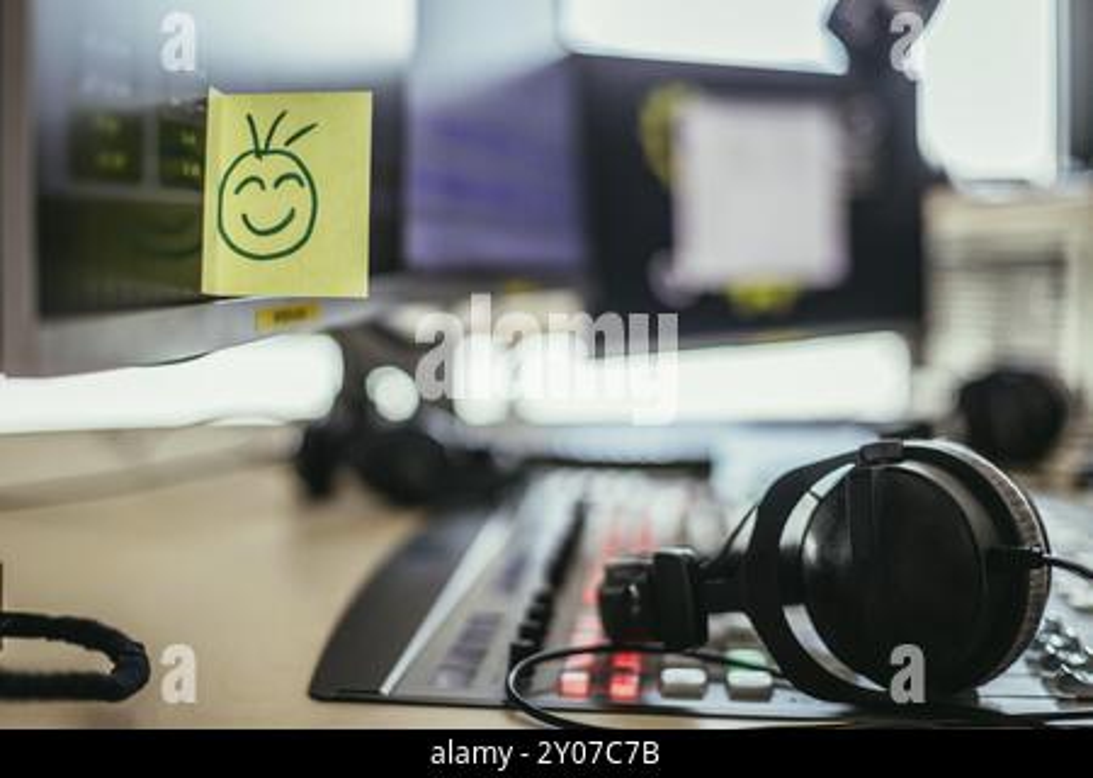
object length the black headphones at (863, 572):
18.0cm
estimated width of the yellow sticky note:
7.7cm
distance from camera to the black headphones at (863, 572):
70.8cm
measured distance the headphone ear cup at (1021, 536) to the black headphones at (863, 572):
5.9cm
